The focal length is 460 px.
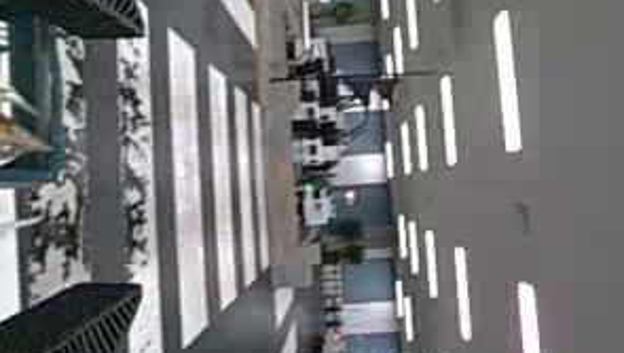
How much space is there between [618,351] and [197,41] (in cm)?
367.9

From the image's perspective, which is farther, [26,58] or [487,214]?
[487,214]

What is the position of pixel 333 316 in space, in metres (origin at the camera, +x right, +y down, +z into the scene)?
(0.616, 4.090, 13.591)

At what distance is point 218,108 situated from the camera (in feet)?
14.24

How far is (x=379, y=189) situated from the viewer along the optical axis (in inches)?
549.28

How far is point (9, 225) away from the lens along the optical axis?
56.7 centimetres

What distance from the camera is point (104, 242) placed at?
7.327 feet

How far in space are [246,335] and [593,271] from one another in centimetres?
331.5

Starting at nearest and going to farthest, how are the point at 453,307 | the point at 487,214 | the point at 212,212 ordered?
1. the point at 212,212
2. the point at 487,214
3. the point at 453,307

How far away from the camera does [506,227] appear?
14.497 ft

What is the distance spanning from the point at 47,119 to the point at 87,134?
72.55 inches

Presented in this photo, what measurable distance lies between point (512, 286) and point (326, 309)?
9.87m

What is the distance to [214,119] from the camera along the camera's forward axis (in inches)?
165.94

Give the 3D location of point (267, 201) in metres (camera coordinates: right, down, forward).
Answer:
(-0.631, 0.356, 6.530)

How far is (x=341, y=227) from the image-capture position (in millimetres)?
13793

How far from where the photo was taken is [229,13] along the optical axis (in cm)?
500.6

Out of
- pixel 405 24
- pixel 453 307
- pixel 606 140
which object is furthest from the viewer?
pixel 405 24

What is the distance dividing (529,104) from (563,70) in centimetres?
60.2

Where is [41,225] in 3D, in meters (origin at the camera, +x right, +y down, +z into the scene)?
(-1.055, 0.189, 1.780)

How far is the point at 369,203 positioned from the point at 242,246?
9361mm

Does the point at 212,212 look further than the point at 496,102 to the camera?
No

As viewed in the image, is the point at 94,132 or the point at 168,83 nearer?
the point at 94,132

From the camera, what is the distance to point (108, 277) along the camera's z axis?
2245 mm
